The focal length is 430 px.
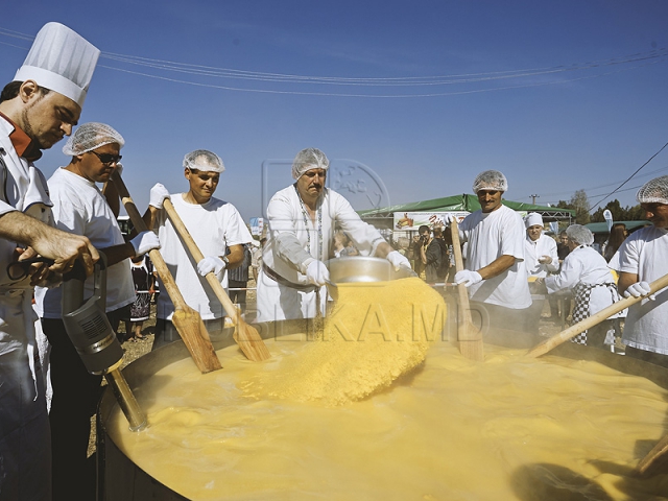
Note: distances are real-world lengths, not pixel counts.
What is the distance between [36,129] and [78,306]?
78 centimetres

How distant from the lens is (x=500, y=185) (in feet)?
11.5

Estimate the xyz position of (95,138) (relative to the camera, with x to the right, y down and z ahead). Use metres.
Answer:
(-1.36, -0.64, 2.40)

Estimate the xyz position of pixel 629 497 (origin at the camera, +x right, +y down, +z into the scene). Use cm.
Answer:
(86, 72, 125)

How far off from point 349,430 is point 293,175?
1.88 meters

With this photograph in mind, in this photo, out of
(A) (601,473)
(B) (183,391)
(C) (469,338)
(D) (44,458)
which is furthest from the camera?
(C) (469,338)

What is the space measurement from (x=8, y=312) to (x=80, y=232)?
2.63 ft

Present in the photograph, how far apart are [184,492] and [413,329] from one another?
48.3 inches

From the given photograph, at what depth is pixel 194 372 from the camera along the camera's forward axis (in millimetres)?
2346

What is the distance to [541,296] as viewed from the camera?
19.4 feet

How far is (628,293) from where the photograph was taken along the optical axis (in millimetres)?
2688

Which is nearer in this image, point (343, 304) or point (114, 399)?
point (114, 399)

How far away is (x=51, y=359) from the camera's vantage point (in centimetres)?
205

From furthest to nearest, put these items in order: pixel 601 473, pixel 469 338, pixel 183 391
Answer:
pixel 469 338 → pixel 183 391 → pixel 601 473

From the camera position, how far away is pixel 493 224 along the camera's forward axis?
137 inches

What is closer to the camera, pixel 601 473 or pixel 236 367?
pixel 601 473

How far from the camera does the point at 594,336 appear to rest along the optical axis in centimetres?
470

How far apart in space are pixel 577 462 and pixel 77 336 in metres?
1.72

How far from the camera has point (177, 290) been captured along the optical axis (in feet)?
8.50

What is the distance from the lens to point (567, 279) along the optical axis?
5099mm

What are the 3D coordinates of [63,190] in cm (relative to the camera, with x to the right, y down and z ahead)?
(-142, -31, 221)

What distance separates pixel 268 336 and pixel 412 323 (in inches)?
47.1

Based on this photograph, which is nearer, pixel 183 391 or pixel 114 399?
pixel 114 399
